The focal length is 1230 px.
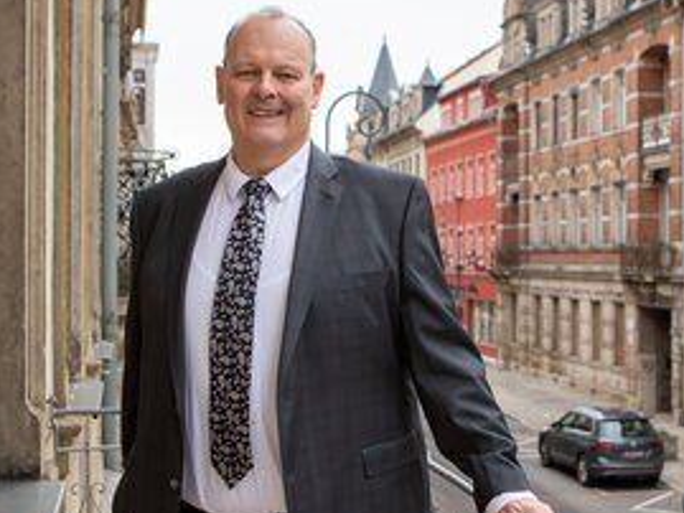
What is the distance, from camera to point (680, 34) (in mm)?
31183

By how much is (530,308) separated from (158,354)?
42837 millimetres

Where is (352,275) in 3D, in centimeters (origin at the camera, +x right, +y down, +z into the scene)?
(2, 4, 275)

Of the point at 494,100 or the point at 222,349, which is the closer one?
the point at 222,349

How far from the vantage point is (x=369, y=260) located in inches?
109

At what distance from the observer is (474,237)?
5360cm

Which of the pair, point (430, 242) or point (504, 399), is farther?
point (504, 399)

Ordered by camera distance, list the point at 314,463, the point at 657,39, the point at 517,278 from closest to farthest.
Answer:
the point at 314,463 → the point at 657,39 → the point at 517,278

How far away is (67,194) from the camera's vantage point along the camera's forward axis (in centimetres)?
704

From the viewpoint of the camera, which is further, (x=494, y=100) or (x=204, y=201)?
(x=494, y=100)

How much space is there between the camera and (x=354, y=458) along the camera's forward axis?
2737 millimetres

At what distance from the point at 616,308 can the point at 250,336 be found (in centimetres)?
3470

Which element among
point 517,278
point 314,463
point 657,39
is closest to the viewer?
point 314,463

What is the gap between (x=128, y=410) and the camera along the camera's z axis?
10.1 ft

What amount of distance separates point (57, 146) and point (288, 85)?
4140 millimetres

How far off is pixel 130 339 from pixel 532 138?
42.1m

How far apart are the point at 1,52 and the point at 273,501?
213cm

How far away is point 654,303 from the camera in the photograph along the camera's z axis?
3343 centimetres

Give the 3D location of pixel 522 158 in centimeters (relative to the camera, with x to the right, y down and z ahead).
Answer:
(675, -366, 4558)

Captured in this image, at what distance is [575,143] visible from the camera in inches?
1552

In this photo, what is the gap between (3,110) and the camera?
424 cm

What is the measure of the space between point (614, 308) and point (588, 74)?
747 cm

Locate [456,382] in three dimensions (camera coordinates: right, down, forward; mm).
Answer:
(257, 282, 2746)
